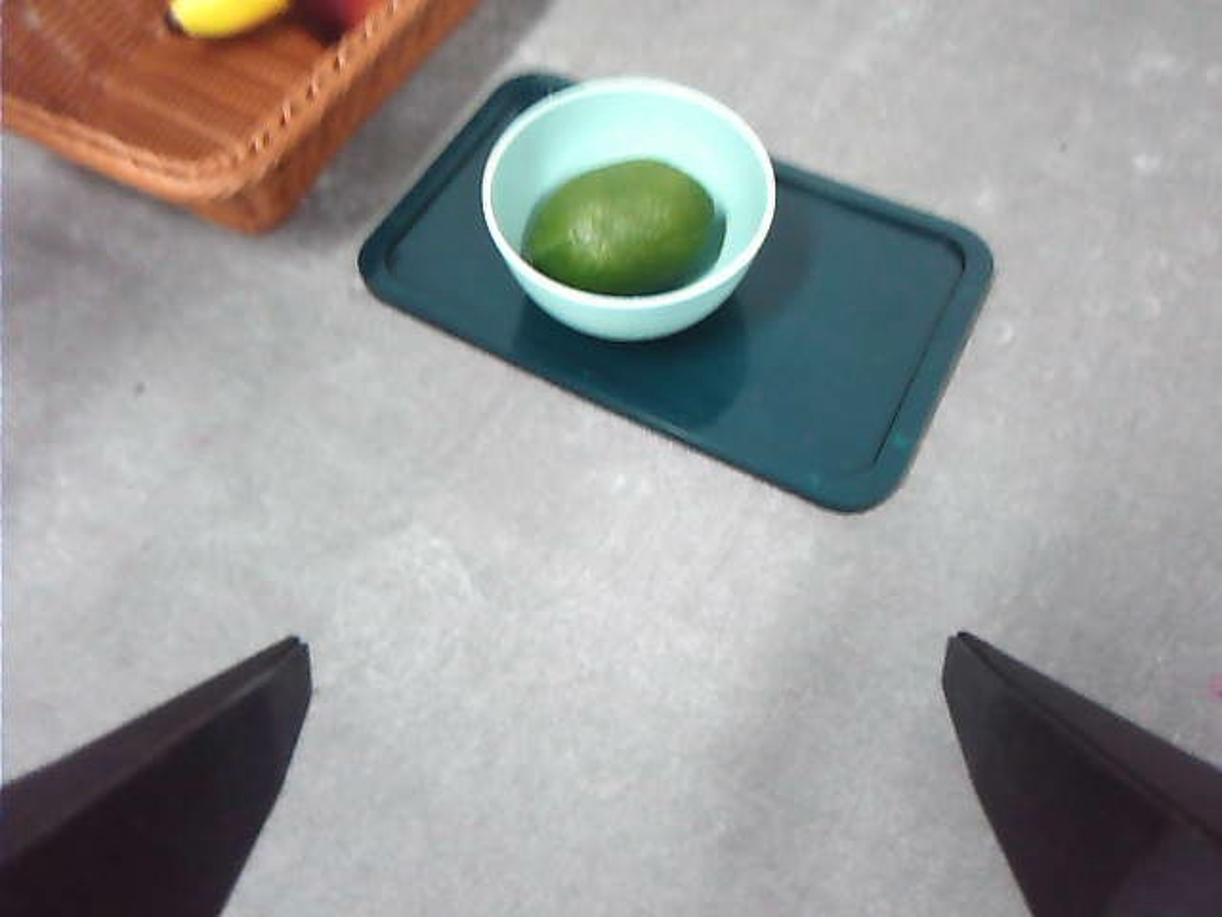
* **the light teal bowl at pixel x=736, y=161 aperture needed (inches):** 4.7
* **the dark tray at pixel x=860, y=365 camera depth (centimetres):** 38.2
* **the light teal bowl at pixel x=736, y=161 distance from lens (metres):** 0.373
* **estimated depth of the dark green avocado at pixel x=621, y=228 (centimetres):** 35.1
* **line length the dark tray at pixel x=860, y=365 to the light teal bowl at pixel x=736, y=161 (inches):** 4.1
